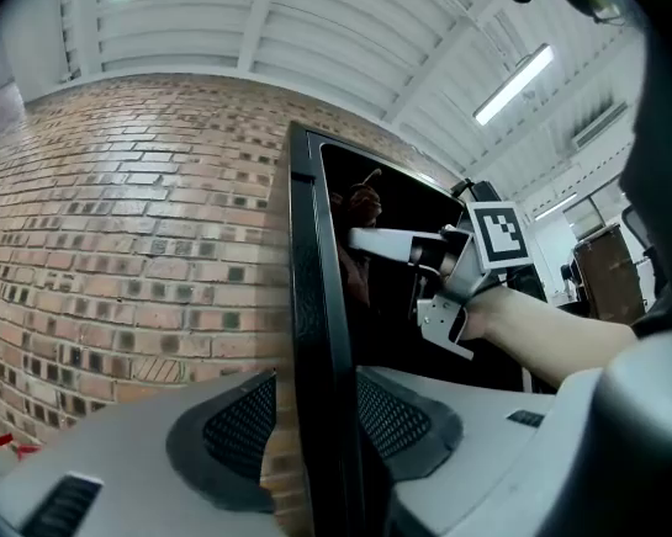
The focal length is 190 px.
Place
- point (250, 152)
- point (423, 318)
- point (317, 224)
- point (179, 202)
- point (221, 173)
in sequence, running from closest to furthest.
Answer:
point (317, 224) < point (423, 318) < point (179, 202) < point (221, 173) < point (250, 152)

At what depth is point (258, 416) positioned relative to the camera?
0.079 metres

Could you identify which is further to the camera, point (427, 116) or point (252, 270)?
point (427, 116)

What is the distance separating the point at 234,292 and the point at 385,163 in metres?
0.416

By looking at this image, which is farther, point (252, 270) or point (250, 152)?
point (250, 152)

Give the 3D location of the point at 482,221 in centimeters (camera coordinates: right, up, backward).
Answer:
(13.5, 4.3, -14.7)

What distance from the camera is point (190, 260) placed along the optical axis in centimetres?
38.6

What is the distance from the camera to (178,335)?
31.5 centimetres

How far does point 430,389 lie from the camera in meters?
0.072

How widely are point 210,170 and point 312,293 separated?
66.1cm

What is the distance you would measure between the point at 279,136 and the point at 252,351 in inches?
34.59

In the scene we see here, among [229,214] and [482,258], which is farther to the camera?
[229,214]

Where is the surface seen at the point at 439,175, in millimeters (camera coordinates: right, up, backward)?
(982, 868, -1545)

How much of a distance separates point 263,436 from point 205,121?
3.414 ft

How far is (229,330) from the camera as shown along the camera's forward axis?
1.232 feet

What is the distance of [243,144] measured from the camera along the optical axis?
61.1cm

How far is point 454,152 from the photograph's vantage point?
6.687 feet

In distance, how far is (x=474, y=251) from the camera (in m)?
0.146

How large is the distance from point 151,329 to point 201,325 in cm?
12.2

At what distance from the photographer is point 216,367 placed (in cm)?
33.1

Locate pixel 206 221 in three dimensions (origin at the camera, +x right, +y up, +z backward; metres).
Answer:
(-0.359, 0.135, -0.441)

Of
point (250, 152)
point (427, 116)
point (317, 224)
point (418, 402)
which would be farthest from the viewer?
point (427, 116)

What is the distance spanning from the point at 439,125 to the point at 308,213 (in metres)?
2.554
